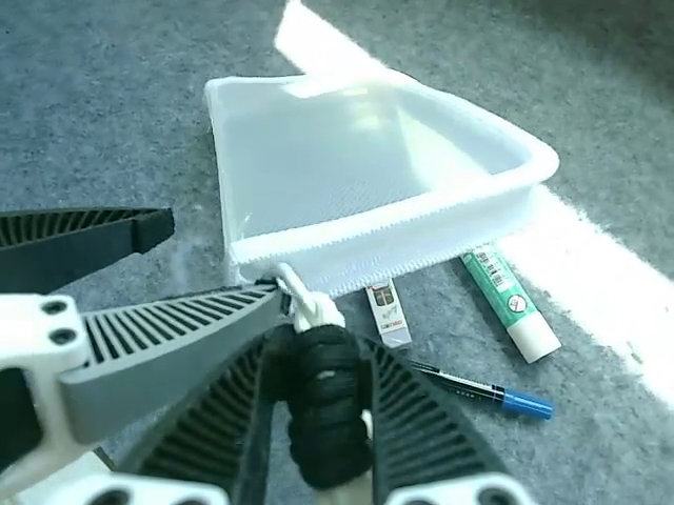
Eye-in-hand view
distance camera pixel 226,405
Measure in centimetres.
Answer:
I'd estimate 9.5 cm.
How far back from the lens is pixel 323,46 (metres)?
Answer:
It's 0.357 m away.
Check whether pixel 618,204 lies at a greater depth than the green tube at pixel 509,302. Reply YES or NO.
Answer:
YES
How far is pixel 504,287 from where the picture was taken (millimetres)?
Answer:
Approximately 258 mm.
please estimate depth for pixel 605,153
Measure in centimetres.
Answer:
30.9 cm.
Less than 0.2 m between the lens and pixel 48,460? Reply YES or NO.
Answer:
YES
